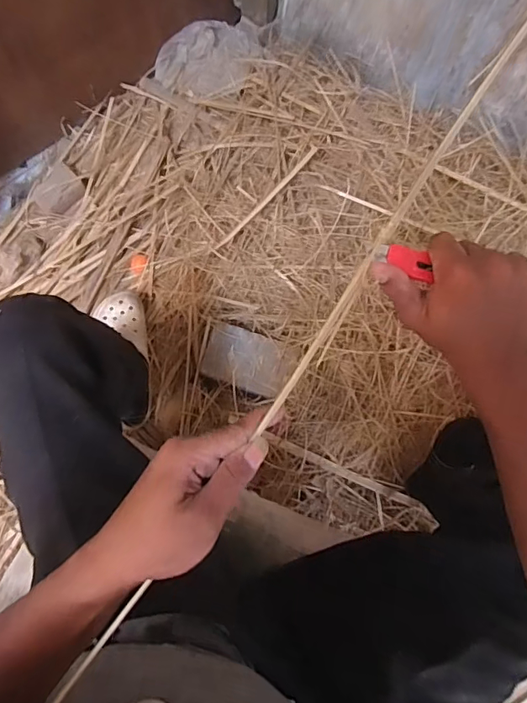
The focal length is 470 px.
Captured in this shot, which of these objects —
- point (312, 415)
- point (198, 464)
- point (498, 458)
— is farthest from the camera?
point (312, 415)

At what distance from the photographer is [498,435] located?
377 mm

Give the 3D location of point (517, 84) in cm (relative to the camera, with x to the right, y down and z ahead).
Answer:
(43.2, -46.4, 83.2)

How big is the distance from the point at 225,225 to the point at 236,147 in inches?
7.06

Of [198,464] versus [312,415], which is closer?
[198,464]

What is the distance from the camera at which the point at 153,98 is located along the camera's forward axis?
1070 millimetres

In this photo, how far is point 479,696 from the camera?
0.42m

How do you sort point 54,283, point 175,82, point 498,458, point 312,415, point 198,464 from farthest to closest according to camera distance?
point 175,82, point 54,283, point 312,415, point 498,458, point 198,464

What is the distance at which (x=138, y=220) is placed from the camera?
3.201ft

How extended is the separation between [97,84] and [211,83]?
261mm

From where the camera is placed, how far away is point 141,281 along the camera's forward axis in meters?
0.95

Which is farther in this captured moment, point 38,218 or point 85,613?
point 38,218

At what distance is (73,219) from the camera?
98.1 cm

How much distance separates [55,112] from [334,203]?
63.6 cm

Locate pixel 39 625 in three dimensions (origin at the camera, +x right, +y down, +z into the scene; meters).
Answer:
(-0.148, 0.177, 0.308)

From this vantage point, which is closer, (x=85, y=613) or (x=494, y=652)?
(x=85, y=613)

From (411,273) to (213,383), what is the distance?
555mm

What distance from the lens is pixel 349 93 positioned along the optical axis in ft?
3.37

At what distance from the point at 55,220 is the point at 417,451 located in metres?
0.86

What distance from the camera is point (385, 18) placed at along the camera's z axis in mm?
927

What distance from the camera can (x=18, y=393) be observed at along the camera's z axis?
431mm

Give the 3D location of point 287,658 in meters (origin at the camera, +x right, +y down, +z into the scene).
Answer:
(0.019, 0.298, 0.484)

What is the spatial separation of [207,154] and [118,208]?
224 millimetres
